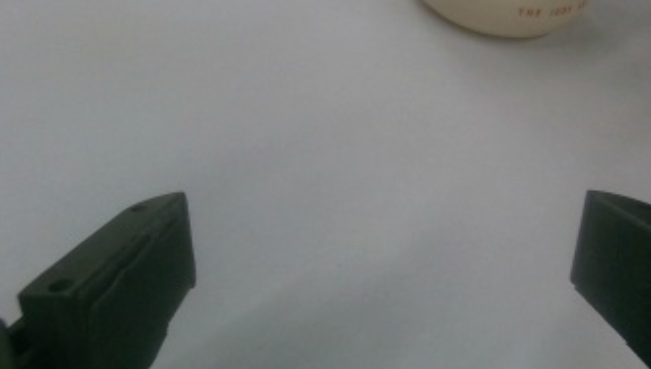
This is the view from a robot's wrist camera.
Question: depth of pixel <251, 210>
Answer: 15.6 centimeters

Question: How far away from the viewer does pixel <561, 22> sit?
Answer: 21.9 centimeters

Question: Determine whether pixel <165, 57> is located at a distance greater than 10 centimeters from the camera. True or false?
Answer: true

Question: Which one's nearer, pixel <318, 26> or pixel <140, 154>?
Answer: pixel <140, 154>

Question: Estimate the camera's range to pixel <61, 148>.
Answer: 16.7 centimeters

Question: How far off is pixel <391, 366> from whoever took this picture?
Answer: 12.7 centimeters

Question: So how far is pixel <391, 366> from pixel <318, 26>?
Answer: 17.1 centimeters

